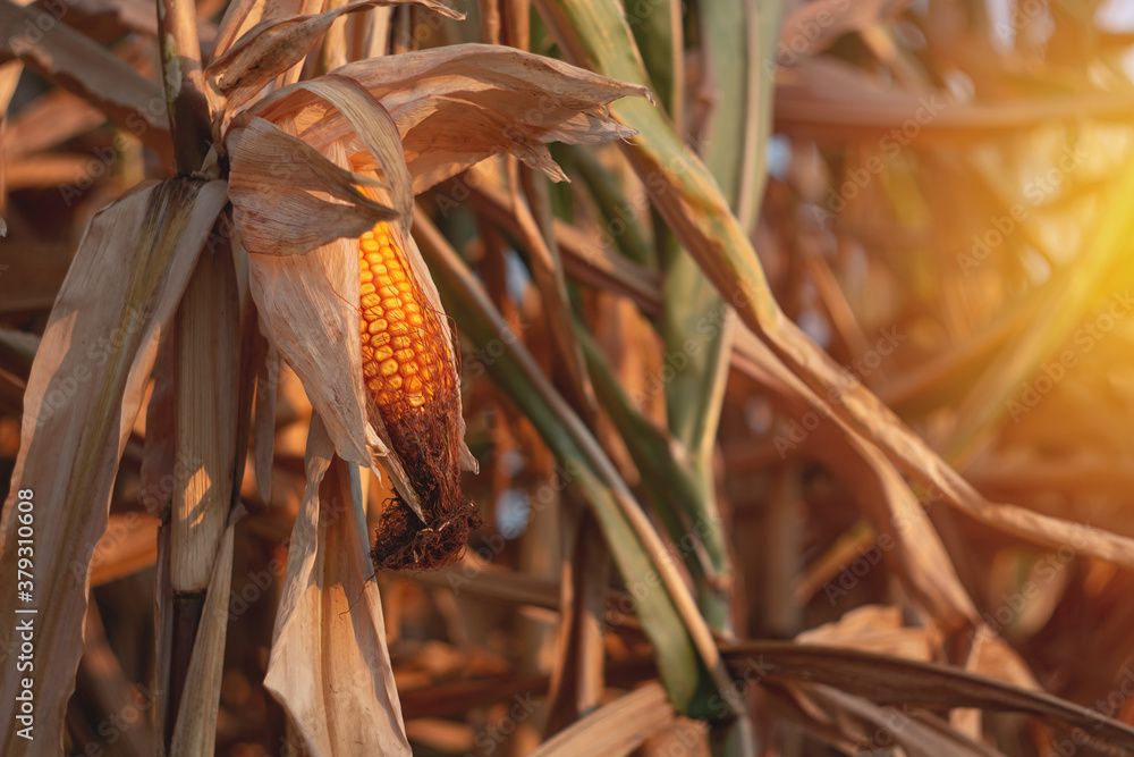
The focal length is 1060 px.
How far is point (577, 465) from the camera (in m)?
0.596
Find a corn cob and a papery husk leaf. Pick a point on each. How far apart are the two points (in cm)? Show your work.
Corn cob: at (413, 408), depth ~ 41.0 cm
Papery husk leaf: at (484, 106), depth ~ 43.1 cm
Gap in the image plane ~ 12.4 cm
Depth gap = 43.1 - 41.0 = 2.1 cm
Straight-line distance = sqrt(gap in the image plane**2 + depth gap**2) = sqrt(12.4**2 + 2.1**2) = 12.6 cm
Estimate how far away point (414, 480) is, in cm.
42.2
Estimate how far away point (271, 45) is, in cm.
41.6
